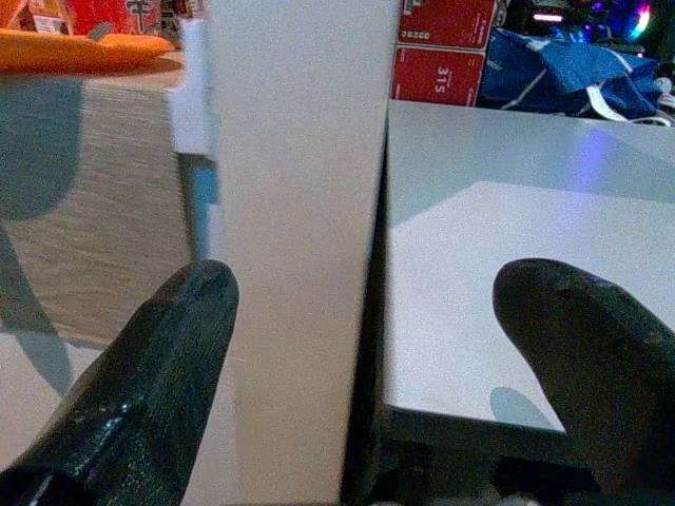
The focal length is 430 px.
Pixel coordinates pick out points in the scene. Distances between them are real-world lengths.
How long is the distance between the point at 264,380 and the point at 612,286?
296 millimetres

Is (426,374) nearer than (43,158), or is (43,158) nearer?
(426,374)

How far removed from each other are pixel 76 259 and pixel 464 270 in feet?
0.868

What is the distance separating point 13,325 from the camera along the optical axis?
1.175 ft

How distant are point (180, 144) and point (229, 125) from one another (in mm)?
32

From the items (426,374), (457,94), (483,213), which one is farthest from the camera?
(457,94)

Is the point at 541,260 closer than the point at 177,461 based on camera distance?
No

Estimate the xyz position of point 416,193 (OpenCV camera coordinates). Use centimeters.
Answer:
(6.3, -4.3, 34.0)

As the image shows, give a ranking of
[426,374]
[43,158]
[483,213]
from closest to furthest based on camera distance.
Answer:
1. [426,374]
2. [43,158]
3. [483,213]

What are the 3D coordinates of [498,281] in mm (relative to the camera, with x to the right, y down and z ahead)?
(39, 8, 104)

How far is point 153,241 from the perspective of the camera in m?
0.285

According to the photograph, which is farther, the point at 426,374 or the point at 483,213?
the point at 483,213

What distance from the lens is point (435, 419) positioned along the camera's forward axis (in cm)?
15.1

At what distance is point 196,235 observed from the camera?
0.279m

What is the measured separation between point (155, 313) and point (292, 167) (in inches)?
7.18

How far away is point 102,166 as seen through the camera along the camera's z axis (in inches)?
10.23

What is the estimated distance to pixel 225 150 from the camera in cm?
24.8

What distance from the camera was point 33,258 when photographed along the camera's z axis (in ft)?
1.016

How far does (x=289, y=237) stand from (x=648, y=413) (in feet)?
0.730

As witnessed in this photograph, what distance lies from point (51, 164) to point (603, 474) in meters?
0.308

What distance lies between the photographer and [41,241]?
299 mm

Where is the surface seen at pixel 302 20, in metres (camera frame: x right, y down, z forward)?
(-0.017, -0.112, 0.208)

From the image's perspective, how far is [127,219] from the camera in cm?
27.8
